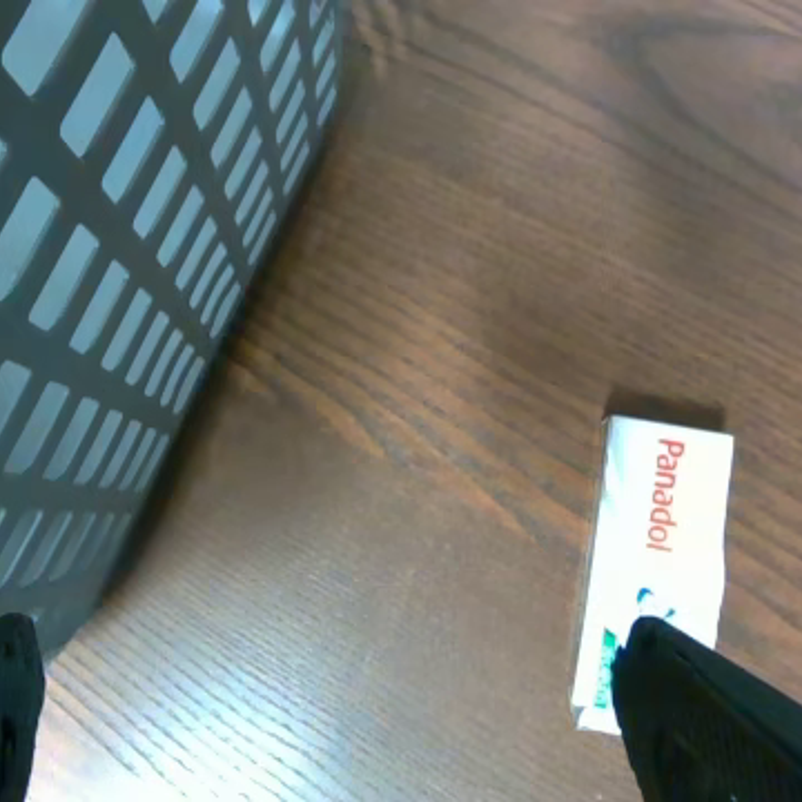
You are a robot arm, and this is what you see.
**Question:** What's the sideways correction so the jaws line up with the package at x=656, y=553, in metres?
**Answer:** right by 0.138

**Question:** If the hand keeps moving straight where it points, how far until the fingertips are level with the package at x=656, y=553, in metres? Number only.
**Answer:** 0.168

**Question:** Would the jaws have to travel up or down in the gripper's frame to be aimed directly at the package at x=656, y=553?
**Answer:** down

